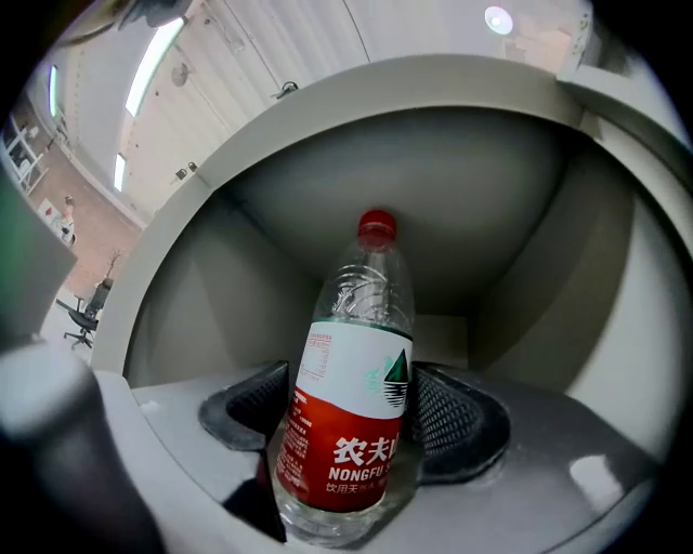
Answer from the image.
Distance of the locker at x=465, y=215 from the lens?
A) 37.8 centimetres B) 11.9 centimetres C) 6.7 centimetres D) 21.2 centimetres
B)
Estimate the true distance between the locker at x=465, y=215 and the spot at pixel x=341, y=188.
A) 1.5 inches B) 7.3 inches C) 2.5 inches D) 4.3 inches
D)
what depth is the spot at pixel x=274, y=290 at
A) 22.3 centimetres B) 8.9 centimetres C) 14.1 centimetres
A)
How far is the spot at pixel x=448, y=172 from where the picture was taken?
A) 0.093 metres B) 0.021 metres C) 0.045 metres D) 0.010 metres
A)
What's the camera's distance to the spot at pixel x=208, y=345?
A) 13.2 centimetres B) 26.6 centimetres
A)
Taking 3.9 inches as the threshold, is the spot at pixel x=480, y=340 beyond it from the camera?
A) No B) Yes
B)
